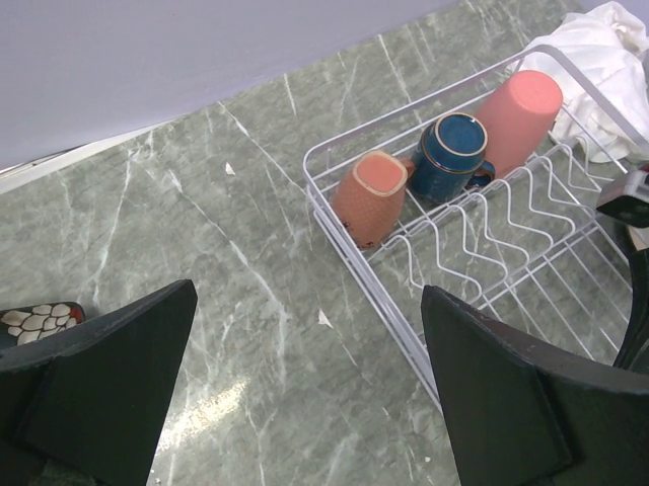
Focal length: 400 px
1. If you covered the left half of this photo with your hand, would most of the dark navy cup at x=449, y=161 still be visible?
Yes
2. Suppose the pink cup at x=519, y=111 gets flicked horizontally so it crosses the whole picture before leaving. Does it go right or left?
Left
